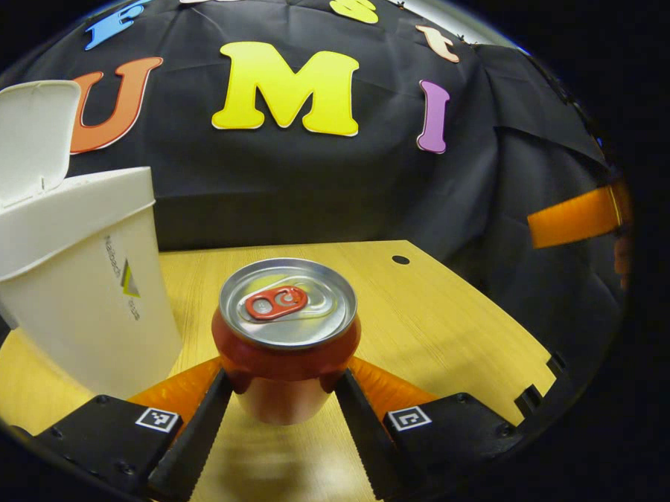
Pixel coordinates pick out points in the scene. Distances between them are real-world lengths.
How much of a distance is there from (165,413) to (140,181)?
0.679 ft

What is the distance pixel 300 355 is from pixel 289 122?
517 mm

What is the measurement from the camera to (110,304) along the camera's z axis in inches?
4.77

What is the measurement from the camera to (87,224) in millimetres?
92

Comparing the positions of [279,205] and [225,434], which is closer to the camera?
[225,434]

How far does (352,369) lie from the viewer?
0.116 meters

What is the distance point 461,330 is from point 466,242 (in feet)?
1.688

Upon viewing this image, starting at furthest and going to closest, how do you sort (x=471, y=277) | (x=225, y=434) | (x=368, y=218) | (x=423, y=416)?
(x=471, y=277) → (x=368, y=218) → (x=225, y=434) → (x=423, y=416)

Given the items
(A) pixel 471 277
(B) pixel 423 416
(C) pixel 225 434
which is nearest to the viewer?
(B) pixel 423 416

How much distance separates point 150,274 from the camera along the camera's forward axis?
188 millimetres

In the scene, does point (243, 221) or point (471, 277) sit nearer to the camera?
point (243, 221)

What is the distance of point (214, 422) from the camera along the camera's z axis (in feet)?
0.229

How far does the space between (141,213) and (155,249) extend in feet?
0.183

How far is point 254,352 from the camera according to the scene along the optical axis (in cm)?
7.7

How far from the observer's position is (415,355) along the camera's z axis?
323 mm

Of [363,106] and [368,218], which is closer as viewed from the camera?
[363,106]

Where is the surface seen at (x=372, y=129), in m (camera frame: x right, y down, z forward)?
(0.111, -0.348, 0.532)

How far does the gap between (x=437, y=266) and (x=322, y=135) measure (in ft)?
1.613

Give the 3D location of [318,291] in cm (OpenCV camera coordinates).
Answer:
(-0.7, 1.9, 9.7)

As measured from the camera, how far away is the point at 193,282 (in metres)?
0.415

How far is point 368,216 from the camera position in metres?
0.673

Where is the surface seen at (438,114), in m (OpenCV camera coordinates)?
(0.347, -0.474, 0.571)

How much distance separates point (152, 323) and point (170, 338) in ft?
0.189
